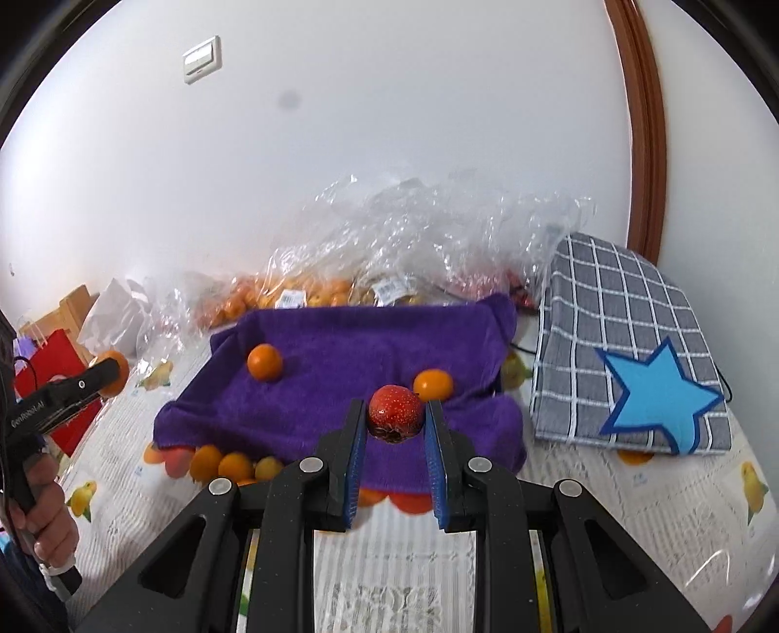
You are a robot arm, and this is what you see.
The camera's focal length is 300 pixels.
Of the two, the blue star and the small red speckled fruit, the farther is the blue star.
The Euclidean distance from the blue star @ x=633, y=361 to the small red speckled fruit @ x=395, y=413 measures eleven inches.
